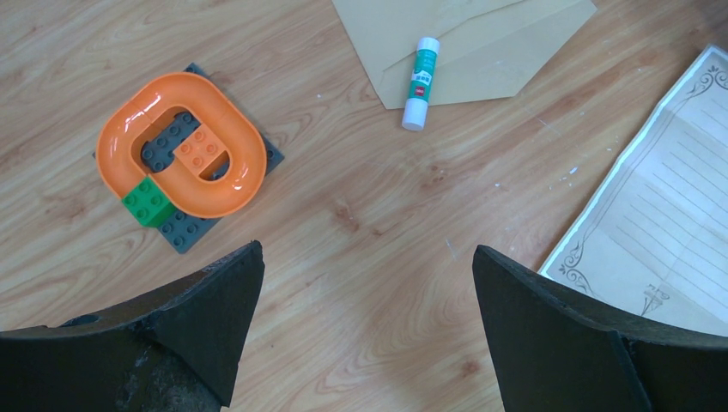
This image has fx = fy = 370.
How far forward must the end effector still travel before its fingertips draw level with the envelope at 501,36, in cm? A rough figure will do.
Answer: 26
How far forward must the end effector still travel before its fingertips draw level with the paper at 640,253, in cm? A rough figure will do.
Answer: 9
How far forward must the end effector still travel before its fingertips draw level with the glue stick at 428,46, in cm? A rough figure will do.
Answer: 24
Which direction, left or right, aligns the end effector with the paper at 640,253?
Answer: right
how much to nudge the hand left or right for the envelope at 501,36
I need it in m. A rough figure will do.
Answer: 0.12 right
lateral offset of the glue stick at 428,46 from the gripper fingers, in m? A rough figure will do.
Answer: 0.05 right
